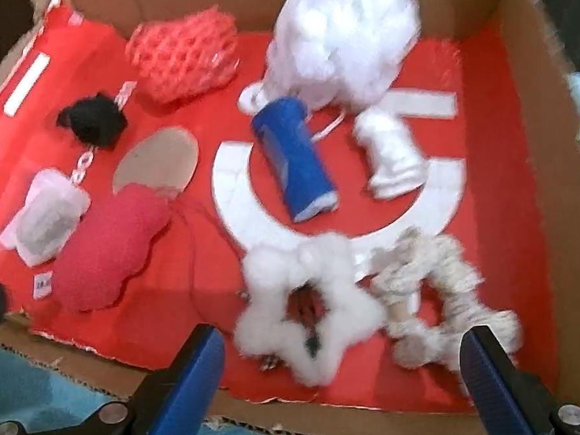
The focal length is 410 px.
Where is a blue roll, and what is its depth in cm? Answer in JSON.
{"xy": [294, 158], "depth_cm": 19.9}
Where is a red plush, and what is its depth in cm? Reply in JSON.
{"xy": [107, 247], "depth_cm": 16.3}
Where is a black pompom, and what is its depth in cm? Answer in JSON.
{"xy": [91, 120], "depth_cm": 21.3}
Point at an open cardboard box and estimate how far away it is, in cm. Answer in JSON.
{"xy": [571, 175], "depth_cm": 13.5}
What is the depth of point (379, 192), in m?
0.20
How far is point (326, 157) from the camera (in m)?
0.22
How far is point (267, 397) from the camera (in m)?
0.15
